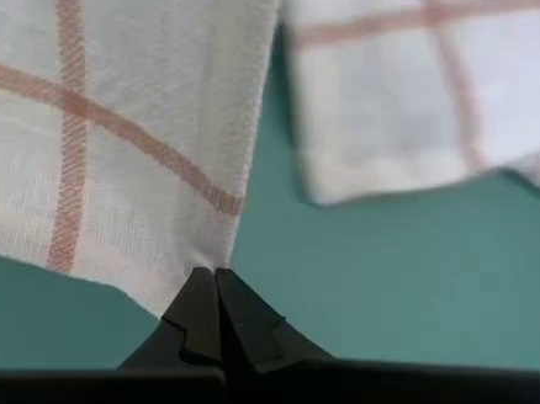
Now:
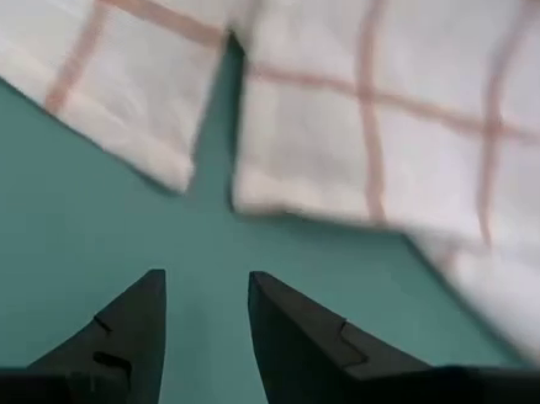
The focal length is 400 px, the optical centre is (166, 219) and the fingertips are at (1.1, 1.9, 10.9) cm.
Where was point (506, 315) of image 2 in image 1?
out of view
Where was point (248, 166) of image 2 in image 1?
[317, 155]
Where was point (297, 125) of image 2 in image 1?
[364, 86]
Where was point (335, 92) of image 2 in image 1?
[400, 29]
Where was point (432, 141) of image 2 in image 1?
[519, 40]
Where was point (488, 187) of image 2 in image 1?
out of view
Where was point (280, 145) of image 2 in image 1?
[349, 119]
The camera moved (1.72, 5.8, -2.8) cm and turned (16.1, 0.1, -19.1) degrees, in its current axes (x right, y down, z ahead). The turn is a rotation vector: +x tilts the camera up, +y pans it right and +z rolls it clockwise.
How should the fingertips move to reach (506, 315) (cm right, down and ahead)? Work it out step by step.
Match in image 1: out of view, so can't triangulate
Estimated depth ≈ 17.8 cm
Right of the camera ≈ 15.3 cm
Down from the camera ≈ 4.3 cm
From the fingertips = (right, down, depth) - fingertips = (15.3, 4.3, 17.8) - (1.1, 1.9, 10.9) = (14.2, 2.4, 6.9) cm
If I closed now, would that point be between the fingertips? no
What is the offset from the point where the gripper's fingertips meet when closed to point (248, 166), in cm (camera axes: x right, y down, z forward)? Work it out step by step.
Match in image 1: (317, 155)
Lens distortion: small
Corrected for the turn = (317, 155) rotated by (-16.1, -0.1, 19.1) degrees = (312, 320)
Parallax in y = 320 - 166 = 154 px
Pixels from centre = 320 - 219 = 101 px
Depth = (focal length * move down - pixels from centre * move ahead) / parallax = (400 * 5.8 - 101 * (-2.8)) / 154 = (2320 - (-282.8)) / 154 = 2602.8 / 154 = 16.9 cm
Right of the camera = (x - centre x) * depth / focal length = (248 - 166) * 16.9 / 400 = 3.5 cm
Down from the camera = (y - centre y) * depth / focal length = (166 - 219) * 16.9 / 400 = -2.2 cm
From the fingertips = (right, down, depth) - fingertips = (3.5, -2.2, 16.9) - (1.1, 1.9, 10.9) = (2.4, -4.1, 6.0) cm
If I closed now, would that point be between the fingertips? no
